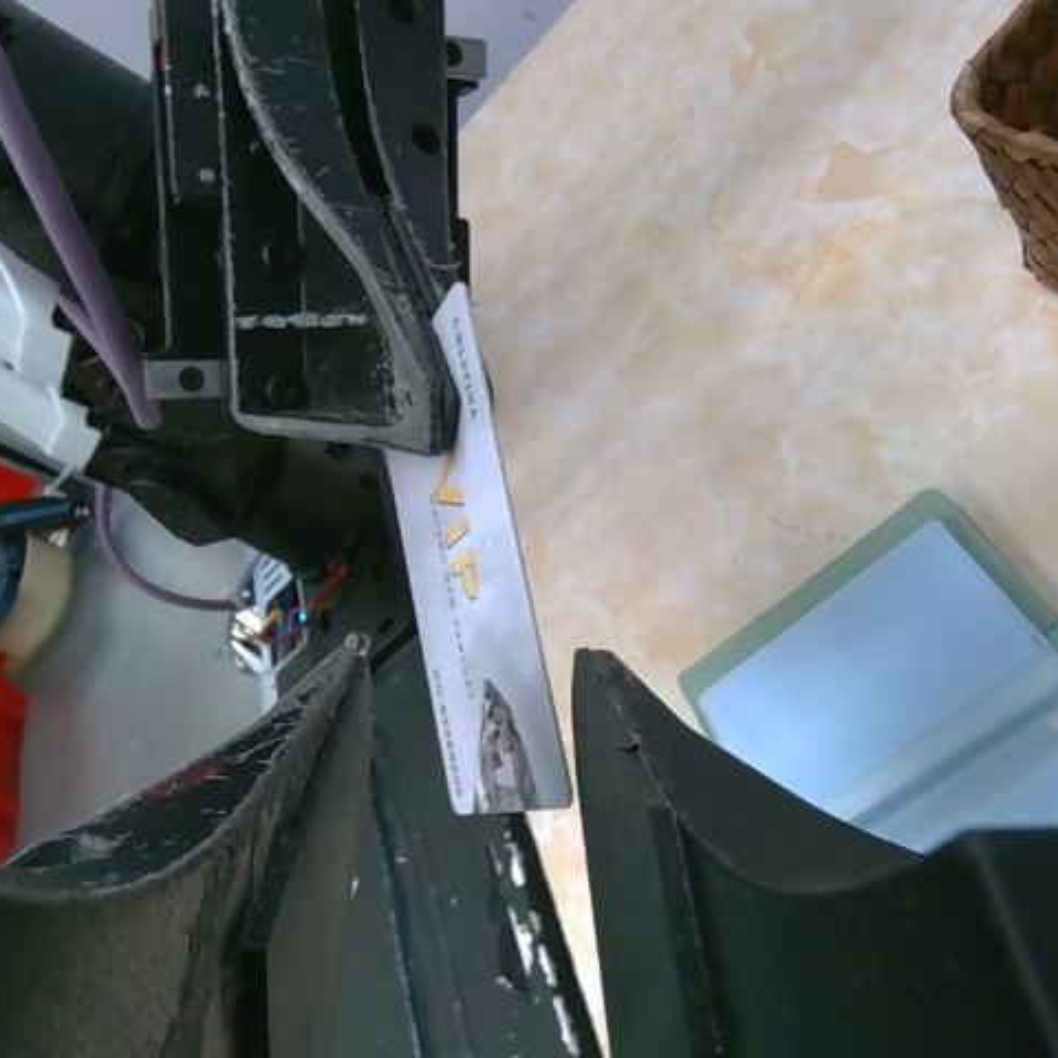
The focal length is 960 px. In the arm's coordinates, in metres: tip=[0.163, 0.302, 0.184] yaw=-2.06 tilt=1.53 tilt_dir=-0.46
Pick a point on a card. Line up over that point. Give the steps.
Card: pixel (477, 629)
Spot straight below the gripper: (498, 679)
Offset right in the image ≈ -0.005 m
Offset up in the image ≈ 0.011 m
Image right, in the arm's axes = (cos(yaw), sin(yaw)) = (cos(-2.06), sin(-2.06)) = (-0.470, -0.883)
Image up, in the arm's axes = (-sin(yaw), cos(yaw)) = (0.883, -0.470)
Move = offset right * image right + offset up * image up = -0.005 * (-0.470, -0.883) + 0.011 * (0.883, -0.470) = (0.012, -0.001) m
New position = tip + move = (0.163, 0.302) + (0.012, -0.001) = (0.175, 0.301) m
Distance to move = sqrt(0.012^2 + (-0.001)^2) = 0.012 m
Already lined up (within 0.02 m)? 0.012 < 0.02, so yes
